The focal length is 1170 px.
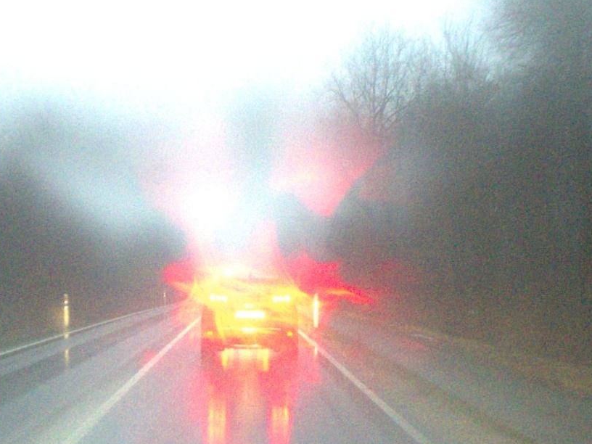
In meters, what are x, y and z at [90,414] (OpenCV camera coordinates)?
(-2.12, 1.89, 11.94)

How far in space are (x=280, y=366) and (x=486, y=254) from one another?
25948 millimetres

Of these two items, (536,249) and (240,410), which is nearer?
(240,410)

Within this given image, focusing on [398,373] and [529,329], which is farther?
[529,329]

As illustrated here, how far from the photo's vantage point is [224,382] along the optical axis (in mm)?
19640

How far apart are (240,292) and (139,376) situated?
310 cm

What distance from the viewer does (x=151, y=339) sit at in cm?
1968

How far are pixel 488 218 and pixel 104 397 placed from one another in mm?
32811

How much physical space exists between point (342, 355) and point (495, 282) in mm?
25810

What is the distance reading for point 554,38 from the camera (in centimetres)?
2453

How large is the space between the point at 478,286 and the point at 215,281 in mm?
26295

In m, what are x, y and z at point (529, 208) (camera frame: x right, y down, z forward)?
(7.35, -0.39, 37.08)

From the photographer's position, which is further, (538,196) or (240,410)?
(538,196)

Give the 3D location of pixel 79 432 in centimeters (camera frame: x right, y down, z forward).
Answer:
(-209, 193, 1118)

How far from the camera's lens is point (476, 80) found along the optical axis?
33926mm

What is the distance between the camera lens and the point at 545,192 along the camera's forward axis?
36648 mm

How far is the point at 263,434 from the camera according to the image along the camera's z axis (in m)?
19.6

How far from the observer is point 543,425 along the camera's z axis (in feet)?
41.2

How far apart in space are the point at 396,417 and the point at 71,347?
26262 millimetres

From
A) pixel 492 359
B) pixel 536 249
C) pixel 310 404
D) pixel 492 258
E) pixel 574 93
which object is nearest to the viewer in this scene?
pixel 310 404

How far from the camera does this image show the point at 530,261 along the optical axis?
120 feet

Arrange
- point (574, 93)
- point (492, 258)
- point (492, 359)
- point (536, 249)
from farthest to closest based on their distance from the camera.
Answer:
point (492, 258) → point (536, 249) → point (574, 93) → point (492, 359)

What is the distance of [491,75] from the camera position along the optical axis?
33.8 m
